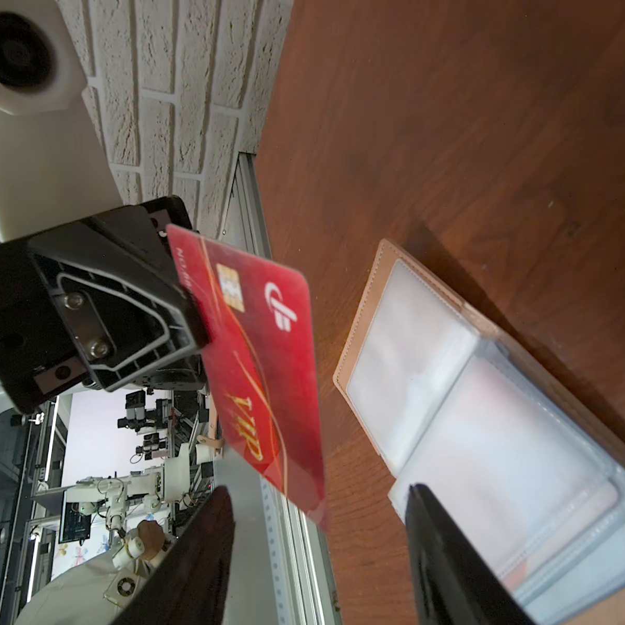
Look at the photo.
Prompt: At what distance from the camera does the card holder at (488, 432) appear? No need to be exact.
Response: 143 millimetres or so.

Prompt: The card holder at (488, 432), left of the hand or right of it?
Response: Right, as far as I can tell.

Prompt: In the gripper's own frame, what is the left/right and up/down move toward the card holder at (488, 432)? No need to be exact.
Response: It's 70 millimetres right and 20 millimetres down in the gripper's frame.

